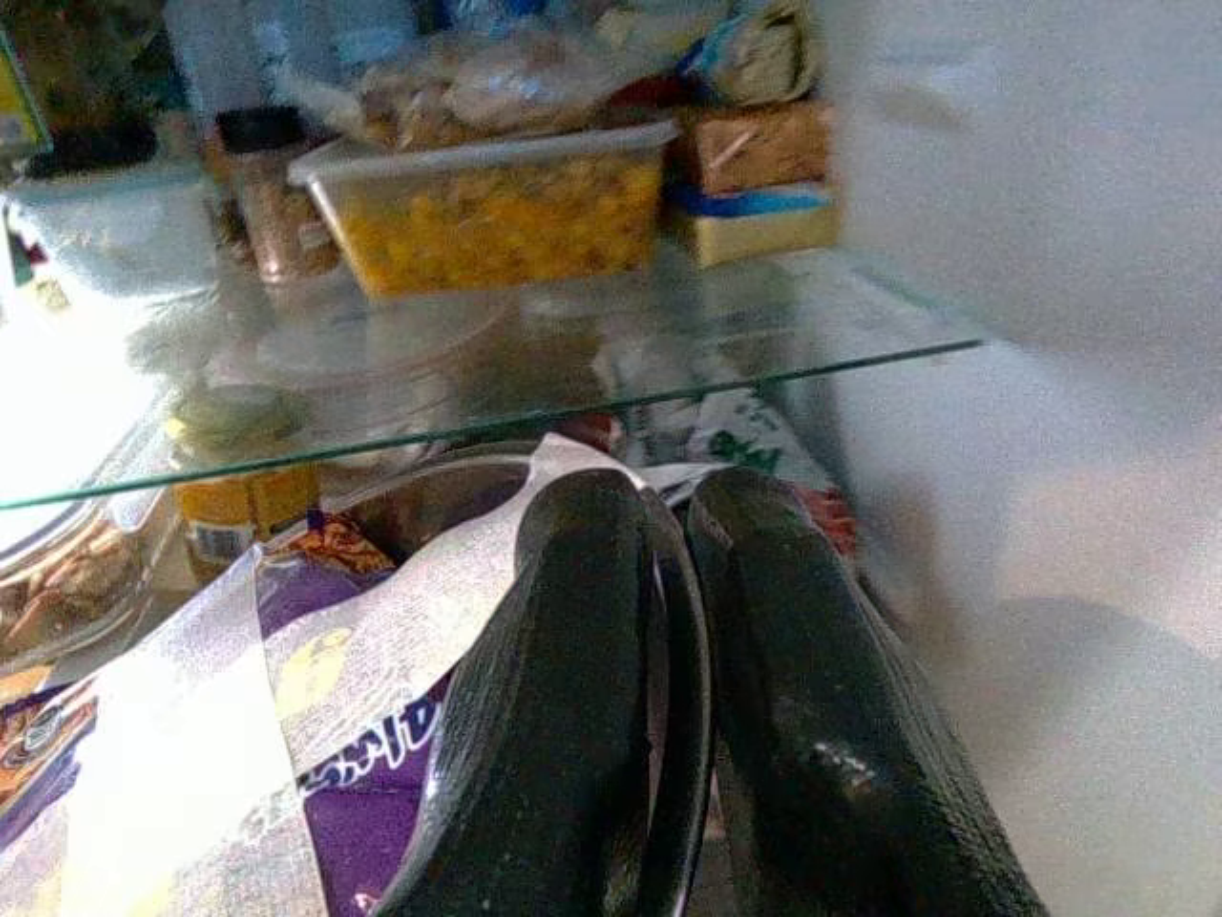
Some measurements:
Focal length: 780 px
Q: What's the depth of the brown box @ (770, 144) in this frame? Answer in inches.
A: approx. 13.5 in
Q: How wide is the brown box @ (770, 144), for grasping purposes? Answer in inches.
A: approx. 1.3 in
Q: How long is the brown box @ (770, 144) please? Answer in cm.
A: approx. 6.7 cm
